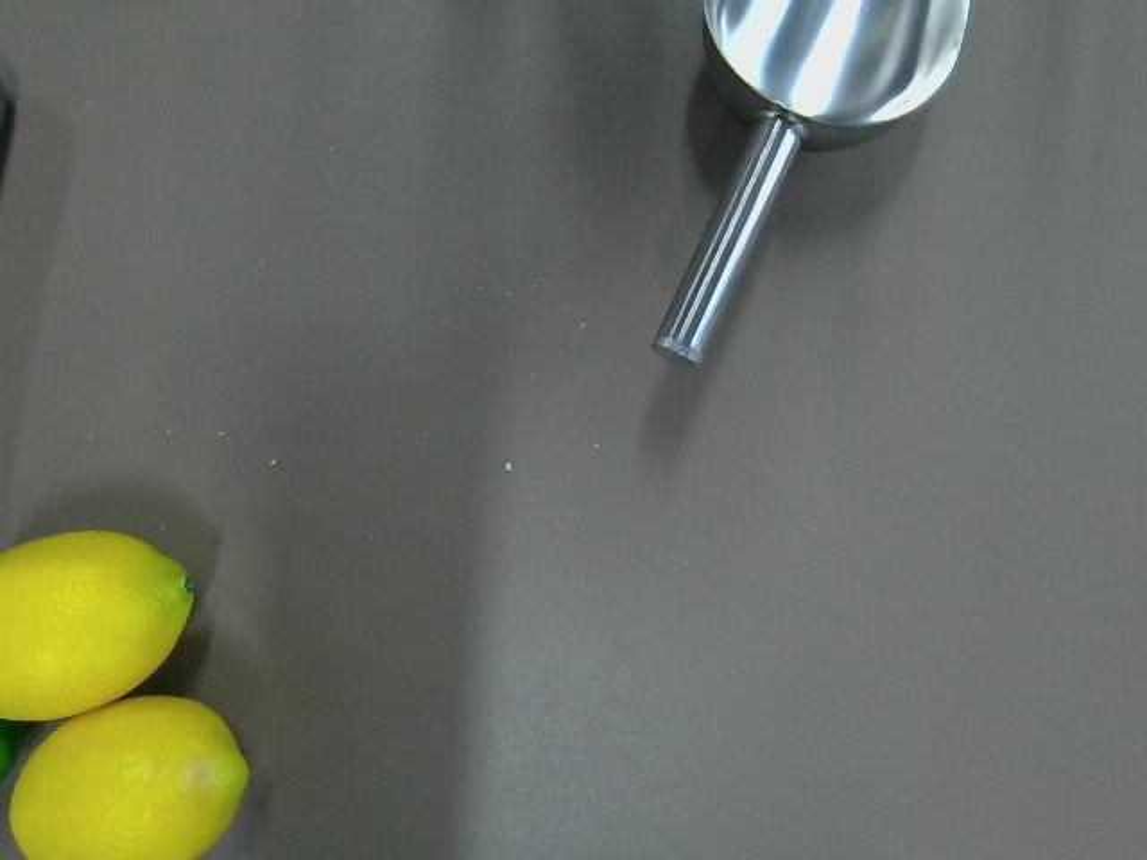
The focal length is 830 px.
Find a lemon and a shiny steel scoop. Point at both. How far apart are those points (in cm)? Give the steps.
Lemon: at (94, 604), depth: about 29.4 cm
Shiny steel scoop: at (821, 72), depth: about 31.4 cm
Gap in the image plane: about 33.0 cm
Depth gap = 31.4 - 29.4 = 2.0 cm
Total distance = sqrt(gap in the image plane^2 + depth gap^2) = sqrt(33.0^2 + 2.0^2) = 33.1 cm
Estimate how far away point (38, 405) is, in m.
0.34
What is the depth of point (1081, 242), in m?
0.34
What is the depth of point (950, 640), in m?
0.34
